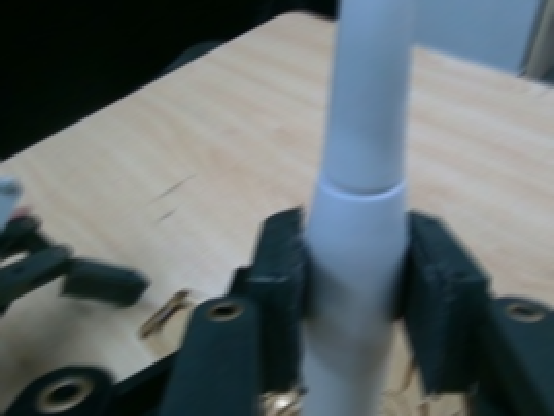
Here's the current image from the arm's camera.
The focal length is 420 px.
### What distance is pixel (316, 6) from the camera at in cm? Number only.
142.2

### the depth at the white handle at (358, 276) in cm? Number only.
8.4

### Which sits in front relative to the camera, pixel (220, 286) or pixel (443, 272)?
pixel (443, 272)

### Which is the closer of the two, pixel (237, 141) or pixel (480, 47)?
pixel (237, 141)

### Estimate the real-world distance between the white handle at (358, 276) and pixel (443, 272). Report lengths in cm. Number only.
1.8

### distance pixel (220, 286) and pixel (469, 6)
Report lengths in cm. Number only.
131.7

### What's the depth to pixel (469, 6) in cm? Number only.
121.7

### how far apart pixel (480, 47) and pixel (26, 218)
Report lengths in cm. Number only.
139.7

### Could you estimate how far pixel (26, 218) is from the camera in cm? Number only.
22.5

